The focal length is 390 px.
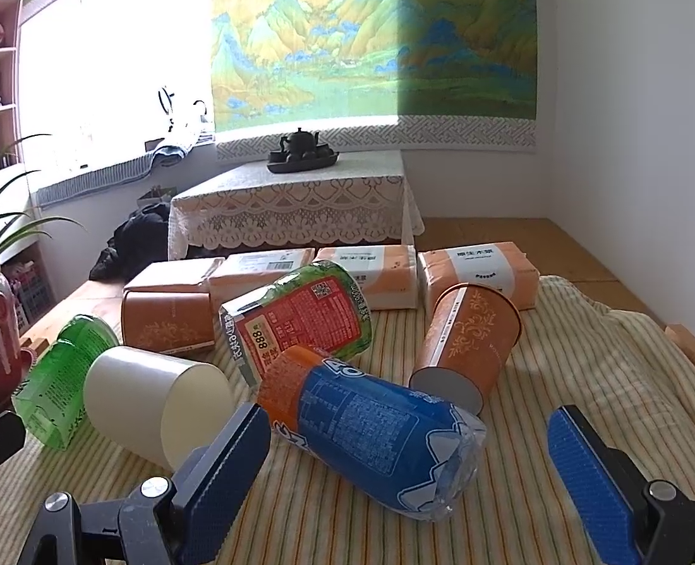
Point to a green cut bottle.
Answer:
(62, 378)

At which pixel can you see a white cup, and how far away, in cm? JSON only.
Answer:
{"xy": [157, 406], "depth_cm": 19.6}

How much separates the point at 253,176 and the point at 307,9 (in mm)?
852

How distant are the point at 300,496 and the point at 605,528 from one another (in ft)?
0.627

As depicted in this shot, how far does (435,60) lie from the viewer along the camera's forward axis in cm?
145.6

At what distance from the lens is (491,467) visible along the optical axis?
212 millimetres

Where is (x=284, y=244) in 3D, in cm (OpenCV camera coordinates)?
(-18.8, -11.0, 113.6)

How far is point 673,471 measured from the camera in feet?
0.526

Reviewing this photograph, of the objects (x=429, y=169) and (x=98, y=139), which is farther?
(x=98, y=139)

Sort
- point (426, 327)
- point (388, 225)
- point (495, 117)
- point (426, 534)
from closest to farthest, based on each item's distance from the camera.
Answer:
point (426, 534)
point (426, 327)
point (388, 225)
point (495, 117)

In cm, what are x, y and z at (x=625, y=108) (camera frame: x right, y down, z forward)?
(84.5, -57.3, 90.7)

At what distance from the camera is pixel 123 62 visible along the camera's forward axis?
1.733 metres

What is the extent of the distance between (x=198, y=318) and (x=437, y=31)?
5.288 ft

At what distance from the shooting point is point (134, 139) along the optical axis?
7.344 feet

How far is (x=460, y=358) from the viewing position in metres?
0.236

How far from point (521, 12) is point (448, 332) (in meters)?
1.738

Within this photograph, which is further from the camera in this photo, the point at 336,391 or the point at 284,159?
the point at 284,159

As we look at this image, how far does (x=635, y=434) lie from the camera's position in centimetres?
20.0

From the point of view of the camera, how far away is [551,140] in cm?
152.2
